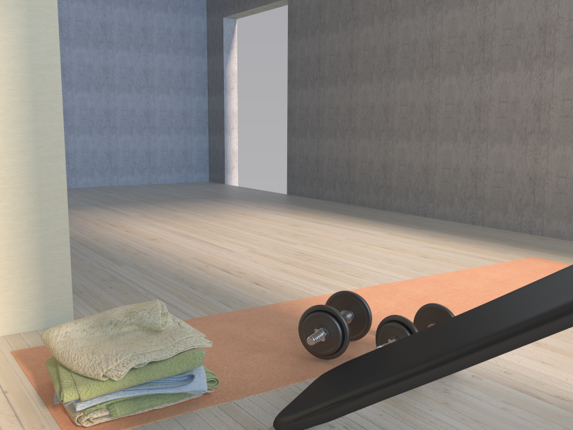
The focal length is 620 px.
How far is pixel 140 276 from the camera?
3.05m

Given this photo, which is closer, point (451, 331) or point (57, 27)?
point (451, 331)

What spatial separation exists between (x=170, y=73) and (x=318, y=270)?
542 centimetres

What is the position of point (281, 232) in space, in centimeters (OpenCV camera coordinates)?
(-3, 12, 437)

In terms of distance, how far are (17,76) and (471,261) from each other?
8.04ft

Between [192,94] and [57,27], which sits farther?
[192,94]

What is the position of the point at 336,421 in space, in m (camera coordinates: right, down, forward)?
(0.12, 0.52, 1.54)

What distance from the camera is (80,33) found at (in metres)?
7.27

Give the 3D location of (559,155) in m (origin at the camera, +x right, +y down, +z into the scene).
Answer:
(1.80, -0.39, 4.10)

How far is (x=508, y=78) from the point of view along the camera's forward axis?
4394 millimetres

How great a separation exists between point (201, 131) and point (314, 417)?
23.9 feet

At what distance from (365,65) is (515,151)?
178 centimetres

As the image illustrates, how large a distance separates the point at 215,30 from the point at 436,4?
148 inches

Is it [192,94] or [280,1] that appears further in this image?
[192,94]

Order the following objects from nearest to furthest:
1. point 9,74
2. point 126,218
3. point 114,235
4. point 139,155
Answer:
point 9,74 → point 114,235 → point 126,218 → point 139,155

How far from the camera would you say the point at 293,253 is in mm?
3612

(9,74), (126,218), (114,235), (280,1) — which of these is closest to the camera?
(9,74)

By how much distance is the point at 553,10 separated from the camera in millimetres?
4072

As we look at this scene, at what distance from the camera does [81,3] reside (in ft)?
23.7

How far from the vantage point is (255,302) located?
260cm

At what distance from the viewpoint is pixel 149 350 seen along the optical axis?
5.15 feet

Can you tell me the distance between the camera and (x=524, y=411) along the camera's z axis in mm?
1602

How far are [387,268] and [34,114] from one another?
188cm
